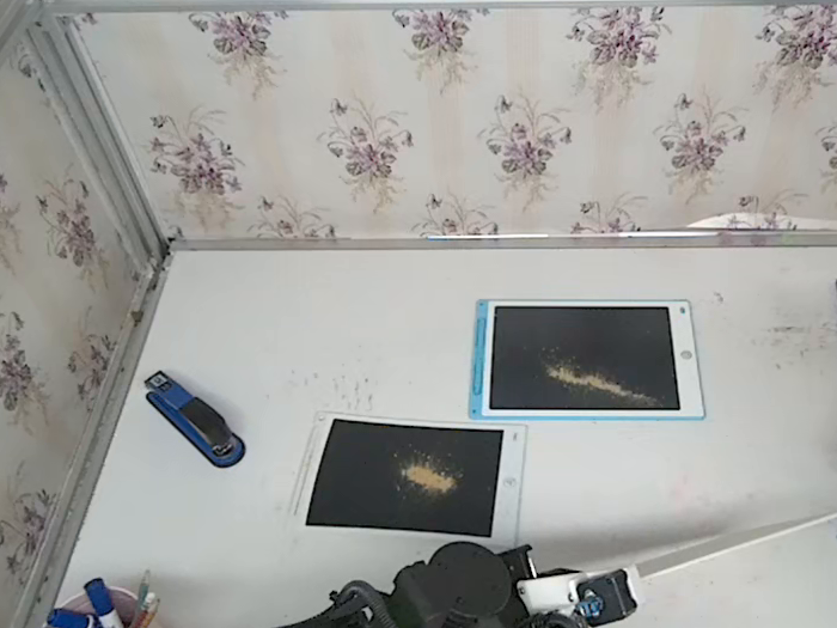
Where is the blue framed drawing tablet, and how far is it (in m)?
(592, 359), 1.106 m
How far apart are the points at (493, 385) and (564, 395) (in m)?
0.089
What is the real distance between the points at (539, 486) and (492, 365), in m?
0.181
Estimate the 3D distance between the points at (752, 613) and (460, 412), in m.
0.401
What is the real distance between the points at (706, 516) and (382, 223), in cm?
61.4
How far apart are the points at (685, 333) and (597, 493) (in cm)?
26.3
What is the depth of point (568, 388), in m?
1.078
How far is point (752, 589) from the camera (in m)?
0.918
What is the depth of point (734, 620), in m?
0.897
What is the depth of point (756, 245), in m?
1.273
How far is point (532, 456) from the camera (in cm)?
101.5
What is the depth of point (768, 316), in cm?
116.1
